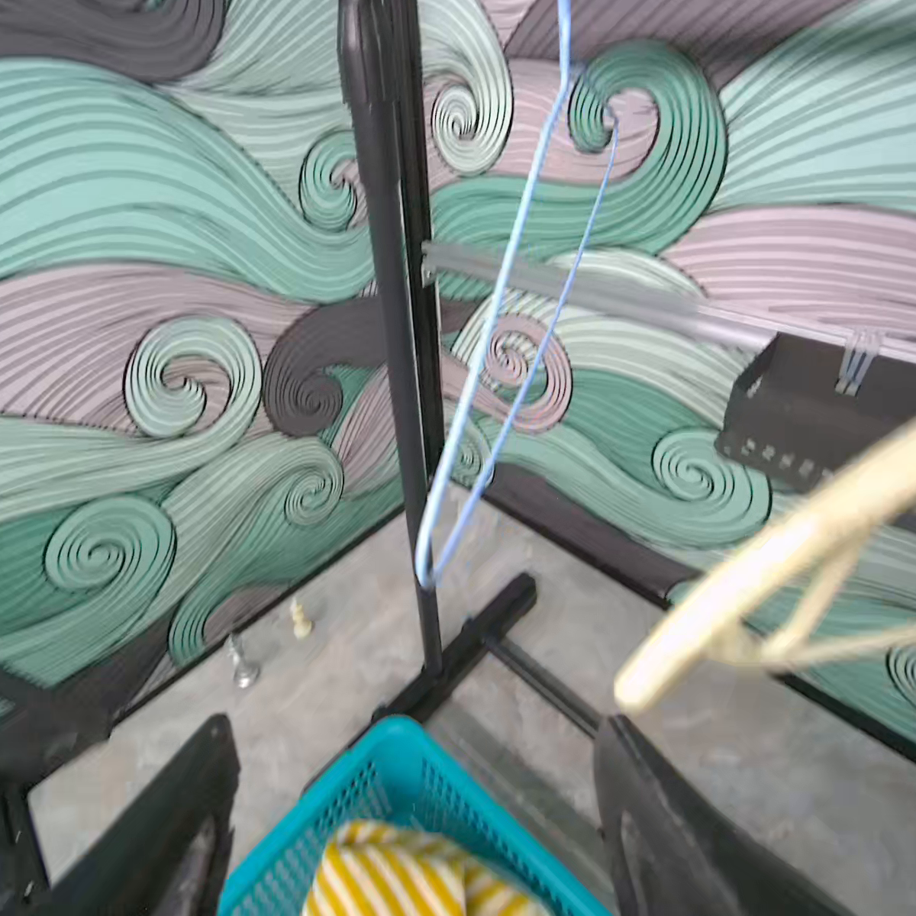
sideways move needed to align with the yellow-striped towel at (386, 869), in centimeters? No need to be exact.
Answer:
About 2 centimeters to the left, I think.
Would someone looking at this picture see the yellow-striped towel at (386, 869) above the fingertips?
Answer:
No.
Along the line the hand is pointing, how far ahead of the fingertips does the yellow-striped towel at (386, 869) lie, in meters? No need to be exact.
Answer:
Around 0.15 meters forward.
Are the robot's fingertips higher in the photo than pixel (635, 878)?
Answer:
Yes.
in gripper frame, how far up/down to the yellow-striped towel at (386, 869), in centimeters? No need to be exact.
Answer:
The gripper should go 35 centimeters down.
